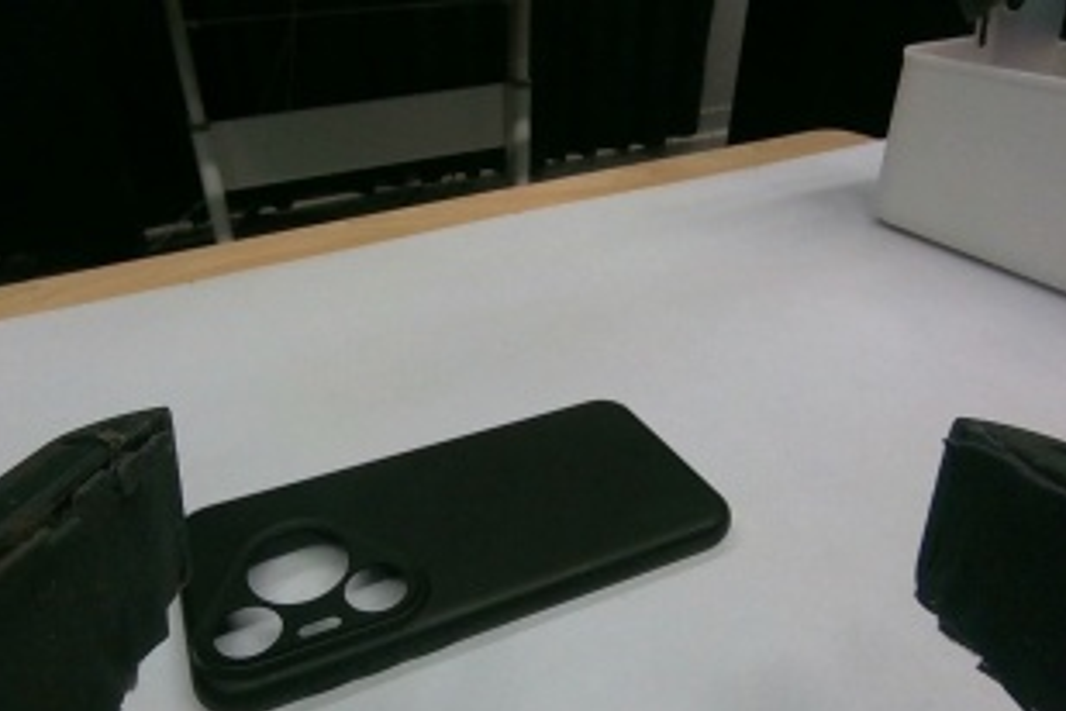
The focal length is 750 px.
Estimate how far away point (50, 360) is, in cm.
33.6
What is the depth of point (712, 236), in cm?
44.1
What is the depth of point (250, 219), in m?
2.108
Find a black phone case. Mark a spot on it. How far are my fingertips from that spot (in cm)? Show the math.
Where the fingertips would meet: at (546, 465), depth ≈ 11.4 cm
Black phone case: at (515, 515), depth ≈ 23.5 cm
Ahead = object depth - fingertip depth = 23.5 - 11.4 = 12.1 cm
Right of the fingertips ≈ 0.1 cm
Down from the fingertips ≈ 2.4 cm
Total distance = sqrt(ahead^2 + right^2 + down^2) = sqrt(12.1^2 + 0.1^2 + 2.4^2) = 12.3 cm
